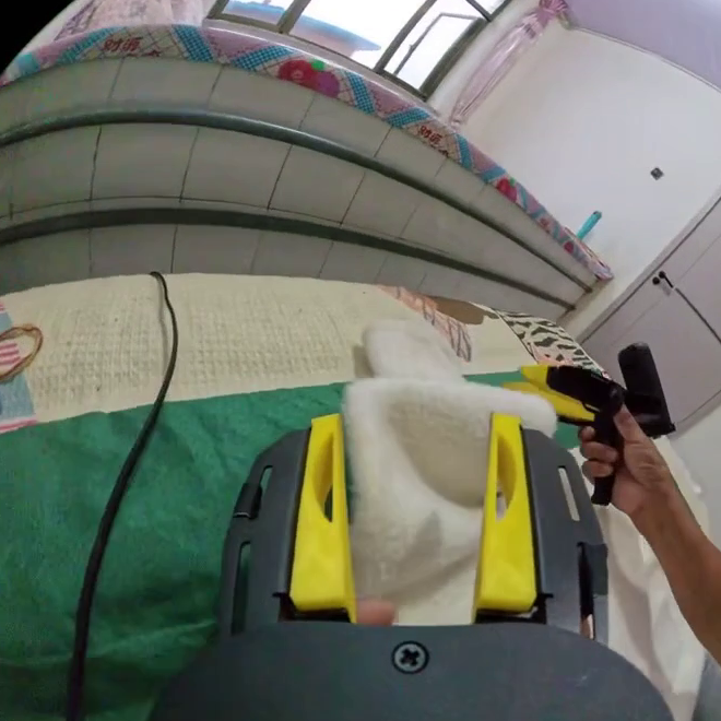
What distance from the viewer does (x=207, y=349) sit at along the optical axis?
10.77 inches

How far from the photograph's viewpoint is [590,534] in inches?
2.19

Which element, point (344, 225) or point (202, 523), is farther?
point (344, 225)

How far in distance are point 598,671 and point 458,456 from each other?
162 millimetres

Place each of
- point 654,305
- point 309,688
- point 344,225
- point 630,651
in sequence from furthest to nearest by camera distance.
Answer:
point 654,305 → point 344,225 → point 630,651 → point 309,688

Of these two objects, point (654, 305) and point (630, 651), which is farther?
point (654, 305)

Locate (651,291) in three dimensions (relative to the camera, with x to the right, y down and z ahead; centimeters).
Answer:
(196.6, -61.5, 150.8)

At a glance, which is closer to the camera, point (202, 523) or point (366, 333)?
point (202, 523)

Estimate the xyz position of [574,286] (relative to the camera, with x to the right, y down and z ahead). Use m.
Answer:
(1.401, -0.569, 1.742)

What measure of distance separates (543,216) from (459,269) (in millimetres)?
453

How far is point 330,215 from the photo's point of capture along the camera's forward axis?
77.2cm

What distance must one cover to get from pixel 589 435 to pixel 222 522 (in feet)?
1.060

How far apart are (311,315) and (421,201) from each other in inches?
26.20

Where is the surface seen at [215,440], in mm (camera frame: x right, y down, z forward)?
(-100, 50, 195)

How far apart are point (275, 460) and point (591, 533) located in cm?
9.8

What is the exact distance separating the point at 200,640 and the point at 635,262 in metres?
2.654

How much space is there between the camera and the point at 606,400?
222 millimetres

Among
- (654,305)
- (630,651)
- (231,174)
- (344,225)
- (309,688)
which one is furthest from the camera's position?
(654,305)

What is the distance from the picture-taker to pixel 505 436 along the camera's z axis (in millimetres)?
95

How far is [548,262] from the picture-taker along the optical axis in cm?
138.6

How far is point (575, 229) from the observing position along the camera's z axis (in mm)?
1938

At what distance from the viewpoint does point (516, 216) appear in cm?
103.4

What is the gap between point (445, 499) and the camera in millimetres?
178
